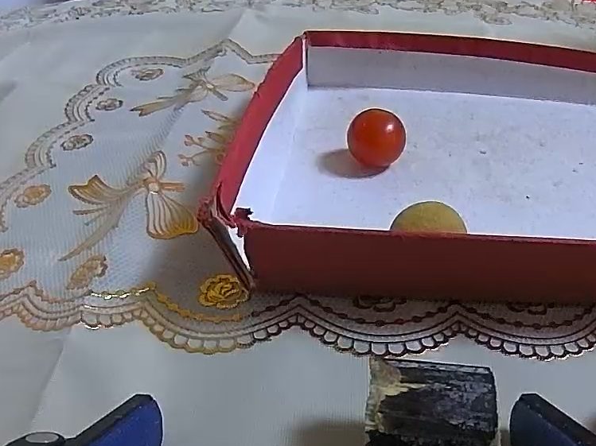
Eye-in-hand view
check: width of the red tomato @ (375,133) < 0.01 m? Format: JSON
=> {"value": false}
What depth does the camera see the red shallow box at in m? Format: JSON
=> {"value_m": 0.27}
